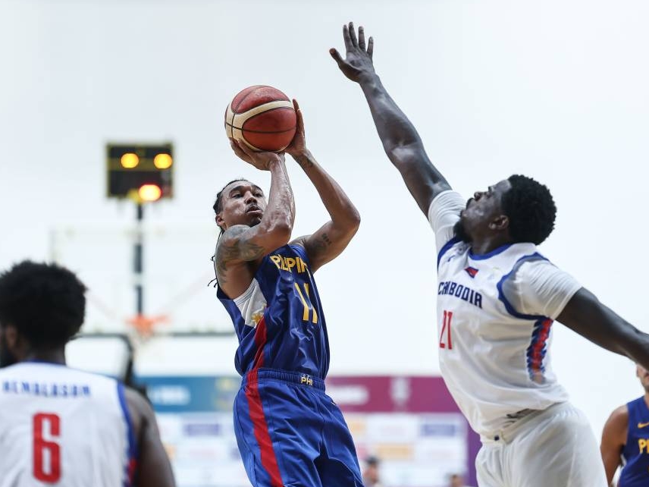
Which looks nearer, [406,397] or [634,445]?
[634,445]

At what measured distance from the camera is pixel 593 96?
28918 millimetres

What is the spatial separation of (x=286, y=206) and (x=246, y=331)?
0.59 meters

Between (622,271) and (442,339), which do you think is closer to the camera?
(442,339)

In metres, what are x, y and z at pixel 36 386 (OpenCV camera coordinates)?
(-0.88, 0.43, 6.79)

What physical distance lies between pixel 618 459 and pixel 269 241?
4.43 meters

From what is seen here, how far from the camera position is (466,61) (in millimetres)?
29548

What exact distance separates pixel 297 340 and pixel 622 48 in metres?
19.8

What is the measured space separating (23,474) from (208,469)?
71.8 feet

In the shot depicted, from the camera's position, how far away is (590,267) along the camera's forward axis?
28424 millimetres

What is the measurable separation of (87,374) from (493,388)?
247 centimetres

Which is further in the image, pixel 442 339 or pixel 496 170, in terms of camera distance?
pixel 496 170

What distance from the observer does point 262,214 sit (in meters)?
10.4

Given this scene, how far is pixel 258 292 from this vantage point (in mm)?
9995

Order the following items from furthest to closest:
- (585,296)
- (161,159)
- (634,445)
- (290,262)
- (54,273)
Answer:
(161,159) > (634,445) > (290,262) > (585,296) > (54,273)

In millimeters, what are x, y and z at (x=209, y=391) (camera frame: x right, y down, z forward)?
(-1468, 1886, 28559)

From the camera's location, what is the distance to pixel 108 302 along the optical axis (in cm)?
2926

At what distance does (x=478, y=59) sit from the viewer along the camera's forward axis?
29.5 metres

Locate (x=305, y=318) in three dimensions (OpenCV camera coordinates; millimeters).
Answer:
(-82, 332, 9908)

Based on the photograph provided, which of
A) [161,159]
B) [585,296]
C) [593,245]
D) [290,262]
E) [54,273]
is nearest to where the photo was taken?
[54,273]

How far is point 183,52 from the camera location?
30.4 metres

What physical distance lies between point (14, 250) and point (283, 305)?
20294 millimetres

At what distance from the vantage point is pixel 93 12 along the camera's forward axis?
101 ft
